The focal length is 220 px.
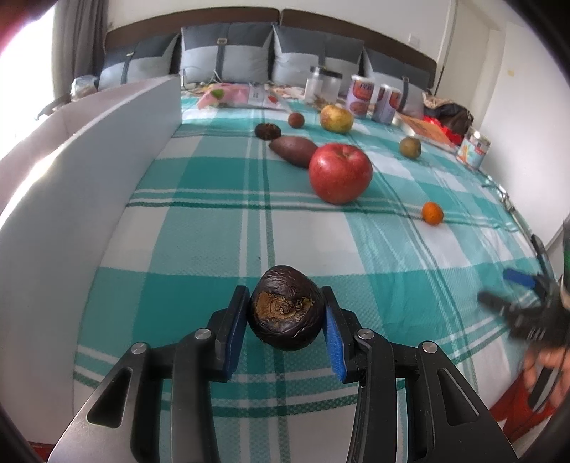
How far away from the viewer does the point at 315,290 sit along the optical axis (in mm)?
103

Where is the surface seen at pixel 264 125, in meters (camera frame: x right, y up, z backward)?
(-0.028, 0.174, -0.315)

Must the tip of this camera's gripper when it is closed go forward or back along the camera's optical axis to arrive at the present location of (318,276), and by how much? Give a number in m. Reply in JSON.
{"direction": "forward", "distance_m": 0.038}

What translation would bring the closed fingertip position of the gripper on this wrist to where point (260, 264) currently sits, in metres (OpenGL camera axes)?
(-0.017, 0.012, -0.038)

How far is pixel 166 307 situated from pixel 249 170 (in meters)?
0.184

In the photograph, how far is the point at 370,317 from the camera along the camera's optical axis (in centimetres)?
14.7

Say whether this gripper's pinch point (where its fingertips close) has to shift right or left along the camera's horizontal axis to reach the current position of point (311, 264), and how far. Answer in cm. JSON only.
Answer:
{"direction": "right", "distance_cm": 2.4}

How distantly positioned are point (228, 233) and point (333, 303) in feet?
0.386

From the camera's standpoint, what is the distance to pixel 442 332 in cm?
13.8

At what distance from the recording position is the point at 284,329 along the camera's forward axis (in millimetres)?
92

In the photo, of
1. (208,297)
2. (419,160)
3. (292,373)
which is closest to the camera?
(292,373)

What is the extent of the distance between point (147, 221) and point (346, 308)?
0.190 metres

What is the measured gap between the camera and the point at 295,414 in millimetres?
98

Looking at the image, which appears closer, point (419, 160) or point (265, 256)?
point (265, 256)

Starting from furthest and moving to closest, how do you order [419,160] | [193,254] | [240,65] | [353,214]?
[240,65] > [419,160] > [353,214] > [193,254]

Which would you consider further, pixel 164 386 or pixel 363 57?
pixel 363 57

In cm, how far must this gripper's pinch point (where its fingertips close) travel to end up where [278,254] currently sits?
5.2

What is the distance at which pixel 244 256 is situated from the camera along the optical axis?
6.78 inches

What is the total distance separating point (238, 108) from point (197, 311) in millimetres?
452

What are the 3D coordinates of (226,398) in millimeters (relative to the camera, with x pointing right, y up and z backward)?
(-33, -95, -100)

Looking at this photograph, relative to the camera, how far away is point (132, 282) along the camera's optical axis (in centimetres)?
13.9

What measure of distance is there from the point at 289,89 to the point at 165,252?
115.6cm

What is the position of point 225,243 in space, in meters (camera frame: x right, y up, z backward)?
(-0.047, -0.006, -0.178)

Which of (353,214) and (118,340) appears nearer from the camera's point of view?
(118,340)

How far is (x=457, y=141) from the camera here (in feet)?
3.344

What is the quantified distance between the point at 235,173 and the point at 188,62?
1.225 m

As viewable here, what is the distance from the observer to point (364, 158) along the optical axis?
0.671ft
